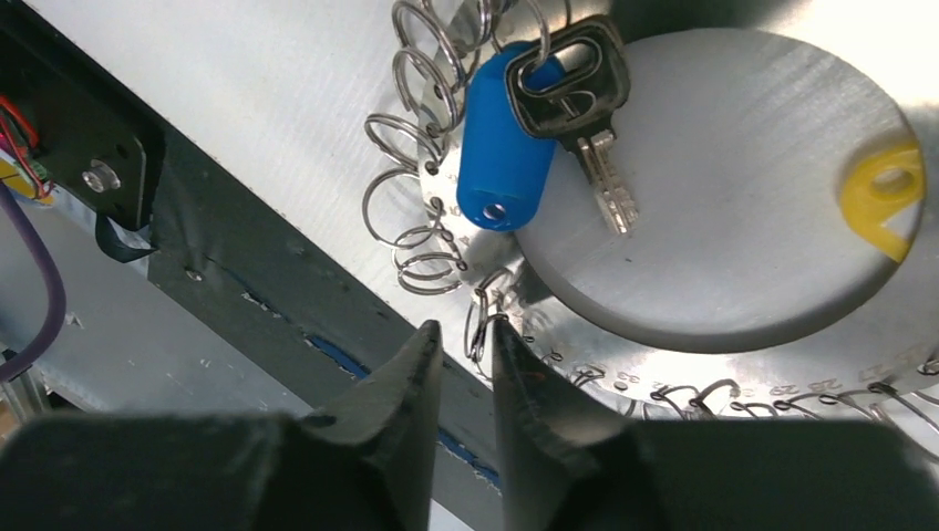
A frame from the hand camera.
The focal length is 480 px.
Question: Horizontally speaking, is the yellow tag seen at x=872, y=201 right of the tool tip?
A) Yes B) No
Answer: A

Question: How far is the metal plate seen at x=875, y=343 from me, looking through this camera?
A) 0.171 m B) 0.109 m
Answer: B

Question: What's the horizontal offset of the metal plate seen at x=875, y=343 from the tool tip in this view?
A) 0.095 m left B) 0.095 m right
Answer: B

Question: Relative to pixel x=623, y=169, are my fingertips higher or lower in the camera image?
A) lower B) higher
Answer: A

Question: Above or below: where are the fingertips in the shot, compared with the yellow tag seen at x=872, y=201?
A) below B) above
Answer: A

